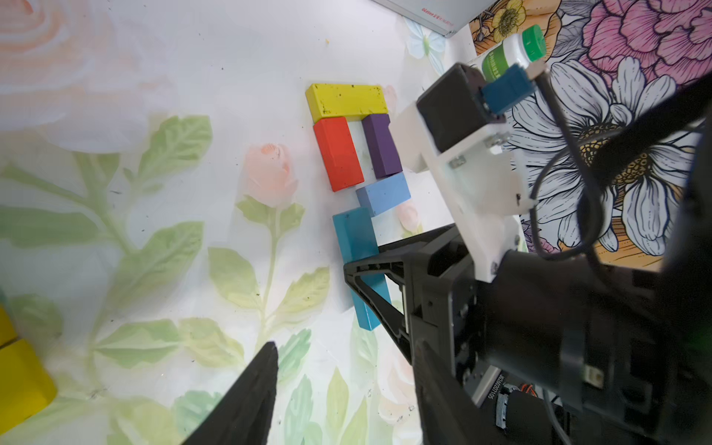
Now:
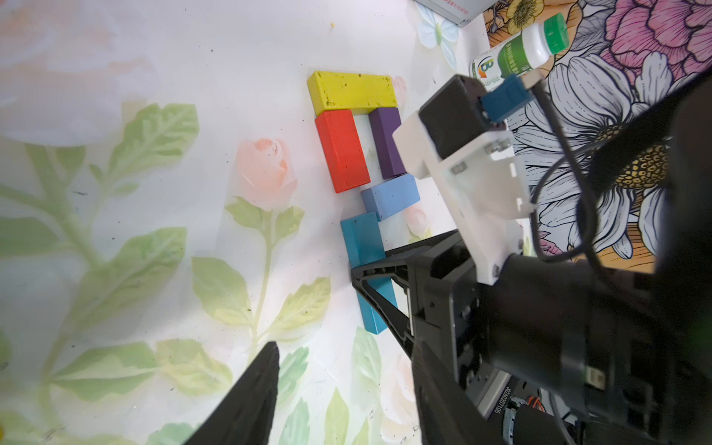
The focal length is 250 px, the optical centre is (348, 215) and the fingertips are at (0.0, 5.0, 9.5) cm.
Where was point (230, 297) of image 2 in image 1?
[241, 282]
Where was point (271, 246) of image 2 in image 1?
[276, 239]
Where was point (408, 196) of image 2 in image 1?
[399, 194]
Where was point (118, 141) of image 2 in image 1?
[145, 148]
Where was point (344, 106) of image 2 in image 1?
[339, 114]
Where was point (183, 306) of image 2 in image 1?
[201, 289]
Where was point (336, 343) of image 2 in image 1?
[335, 327]
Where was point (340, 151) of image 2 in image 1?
[336, 154]
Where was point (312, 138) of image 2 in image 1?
[310, 142]
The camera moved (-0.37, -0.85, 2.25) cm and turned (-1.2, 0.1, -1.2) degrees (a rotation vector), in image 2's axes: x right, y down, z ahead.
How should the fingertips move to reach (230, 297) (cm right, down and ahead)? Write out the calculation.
In image 1: (241, 282)
Lens distortion: small
Without the rotation = (241, 282) rotated by (1.2, -0.1, 1.2) degrees = (240, 274)
Disparity in y = 274 − 297 = -23 px
Pixels from centre = 274 − 215 = 59 px
Depth = (focal length × move down − pixels from centre × move ahead) ÷ disparity = (250 × (-0.85) − 59 × 2.25) ÷ (-23) = (-212.5 − 132.75) ÷ (-23) = -345.25 ÷ (-23) = 15.0 cm
Right of the camera ≈ -7.1 cm
Down from the camera ≈ 4.6 cm
From the fingertips = (right, down, depth) − fingertips = (-7.1, 4.6, 15.0) − (0.0, 5.0, 9.5) = (-7.1, -0.4, 5.5) cm
Between the fingers? no
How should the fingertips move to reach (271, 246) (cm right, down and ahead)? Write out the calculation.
In image 1: (276, 239)
Lens distortion: small
Without the rotation = (276, 239) rotated by (1.2, -0.1, 1.2) degrees = (275, 232)
Disparity in y = 232 − 246 = -14 px
Pixels from centre = 232 − 215 = 17 px
Depth = (focal length × move down − pixels from centre × move ahead) ÷ disparity = (250 × (-0.85) − 17 × 2.25) ÷ (-14) = (-212.5 − 38.25) ÷ (-14) = -250.75 ÷ (-14) = 17.9 cm
Right of the camera = (x − centre x) × depth ÷ focal length = (271 − 348) × 17.9 ÷ 250 = -5.5 cm
Down from the camera = (y − centre y) × depth ÷ focal length = (246 − 215) × 17.9 ÷ 250 = 2.2 cm
From the fingertips = (right, down, depth) − fingertips = (-5.5, 2.2, 17.9) − (0.0, 5.0, 9.5) = (-5.5, -2.8, 8.4) cm
Between the fingers? no
